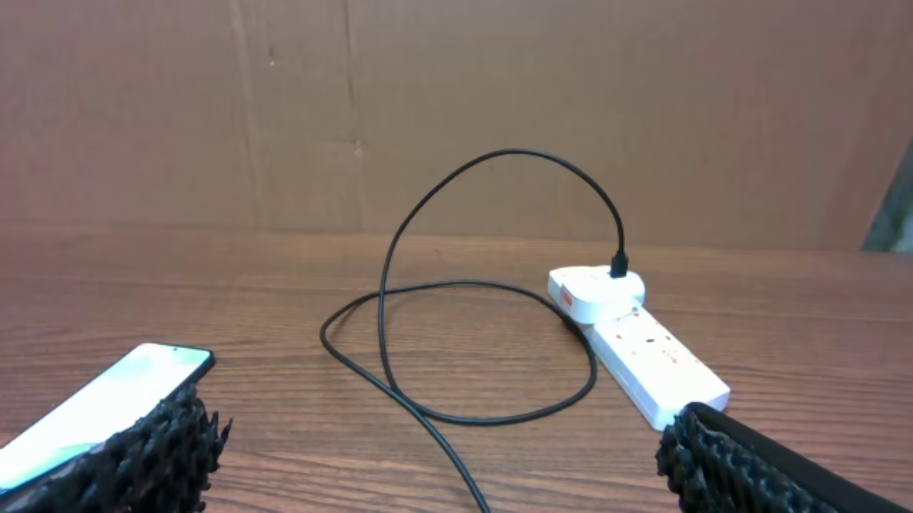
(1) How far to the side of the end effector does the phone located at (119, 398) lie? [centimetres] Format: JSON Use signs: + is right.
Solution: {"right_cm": -25.1}
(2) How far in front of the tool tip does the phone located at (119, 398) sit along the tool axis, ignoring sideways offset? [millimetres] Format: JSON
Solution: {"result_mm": 194}
